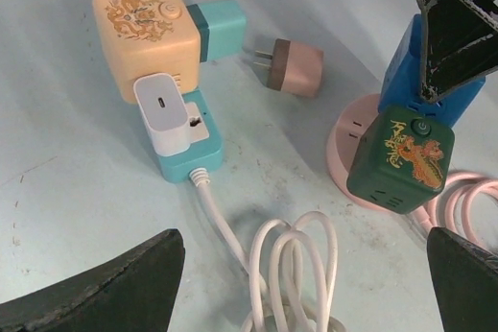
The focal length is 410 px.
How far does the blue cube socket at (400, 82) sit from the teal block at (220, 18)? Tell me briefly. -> 14.2 cm or so.
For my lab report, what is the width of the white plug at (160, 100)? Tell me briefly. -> My estimate is 2.7 cm.
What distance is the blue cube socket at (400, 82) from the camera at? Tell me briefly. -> It's roughly 30.1 cm from the lens.
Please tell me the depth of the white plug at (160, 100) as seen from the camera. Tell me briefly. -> Roughly 27.0 cm.
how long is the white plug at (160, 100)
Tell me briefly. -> around 5.5 cm
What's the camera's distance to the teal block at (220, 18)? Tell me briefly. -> Maybe 30.7 cm.
